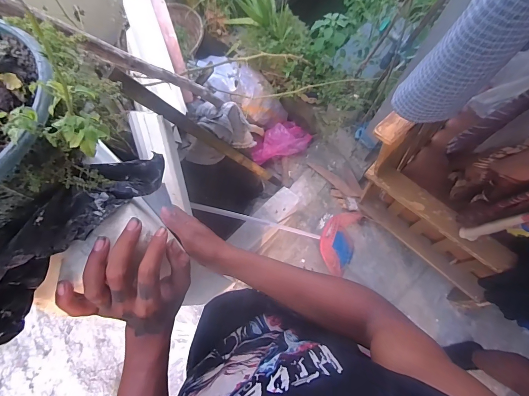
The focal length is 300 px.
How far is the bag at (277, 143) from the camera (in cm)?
152.9
